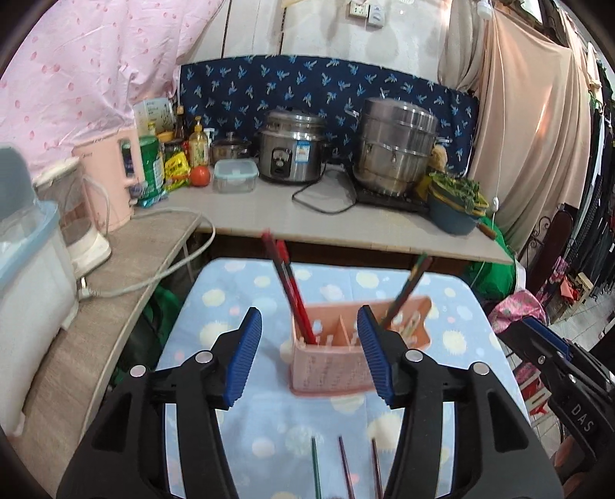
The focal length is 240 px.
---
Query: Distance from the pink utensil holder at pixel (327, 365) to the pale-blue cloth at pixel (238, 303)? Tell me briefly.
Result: Just about 249 millimeters.
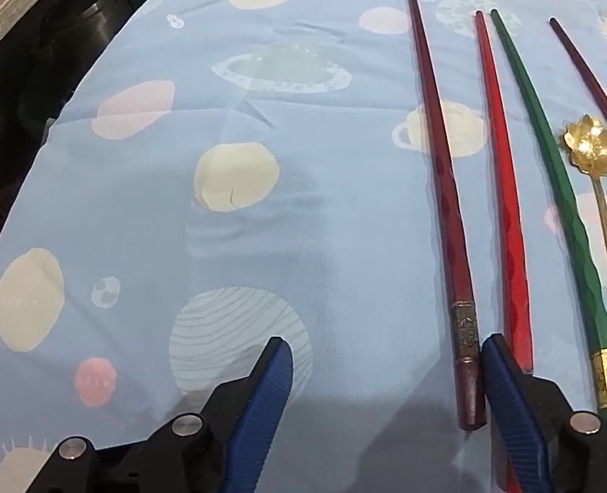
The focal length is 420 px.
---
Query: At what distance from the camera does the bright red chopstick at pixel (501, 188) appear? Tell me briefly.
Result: 143 millimeters.
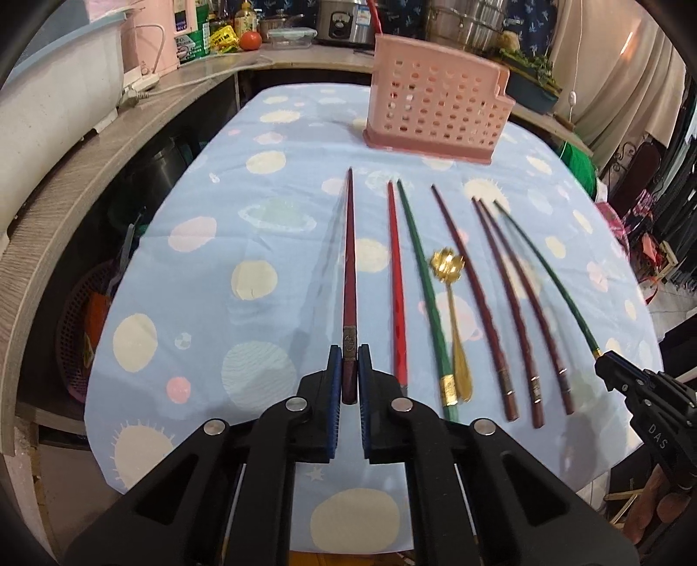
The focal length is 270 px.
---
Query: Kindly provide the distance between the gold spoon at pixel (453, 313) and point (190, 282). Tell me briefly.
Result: Roughly 203 millimeters in a straight line.
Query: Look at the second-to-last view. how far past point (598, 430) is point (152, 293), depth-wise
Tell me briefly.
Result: 84 millimeters.
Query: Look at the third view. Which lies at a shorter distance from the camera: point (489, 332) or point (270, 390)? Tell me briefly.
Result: It's point (270, 390).
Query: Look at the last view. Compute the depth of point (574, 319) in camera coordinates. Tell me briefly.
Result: Approximately 195 millimeters.
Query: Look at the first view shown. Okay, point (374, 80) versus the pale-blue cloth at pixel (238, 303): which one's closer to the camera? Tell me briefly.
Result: Should be the pale-blue cloth at pixel (238, 303).
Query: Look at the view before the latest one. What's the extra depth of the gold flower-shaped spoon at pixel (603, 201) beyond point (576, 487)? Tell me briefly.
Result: 81 millimeters behind.
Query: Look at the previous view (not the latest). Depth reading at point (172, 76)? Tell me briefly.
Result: It's about 206 millimeters away.
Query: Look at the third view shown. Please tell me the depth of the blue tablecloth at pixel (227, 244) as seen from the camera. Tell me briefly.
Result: 204 millimeters.
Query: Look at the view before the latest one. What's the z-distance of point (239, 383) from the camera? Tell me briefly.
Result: 99 millimeters from the camera.
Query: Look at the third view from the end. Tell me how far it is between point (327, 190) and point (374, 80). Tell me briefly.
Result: approx 571 millimeters
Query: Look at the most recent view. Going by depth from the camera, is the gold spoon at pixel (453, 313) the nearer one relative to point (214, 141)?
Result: yes
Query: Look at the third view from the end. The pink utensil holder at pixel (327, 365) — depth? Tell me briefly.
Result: Estimated at 242 millimeters.
